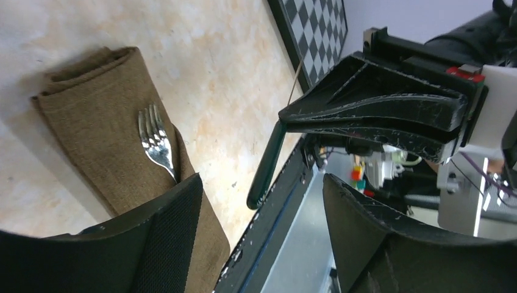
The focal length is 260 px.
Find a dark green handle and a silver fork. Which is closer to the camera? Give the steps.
Dark green handle: pixel (261, 182), depth ≈ 17.3 cm
Silver fork: pixel (153, 137), depth ≈ 21.7 cm
Comparison: 17.3 < 21.7
Closer: dark green handle
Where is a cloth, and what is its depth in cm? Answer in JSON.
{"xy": [97, 93], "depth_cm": 16.2}
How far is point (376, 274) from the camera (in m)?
0.08
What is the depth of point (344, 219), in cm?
11.0
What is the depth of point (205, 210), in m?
0.28
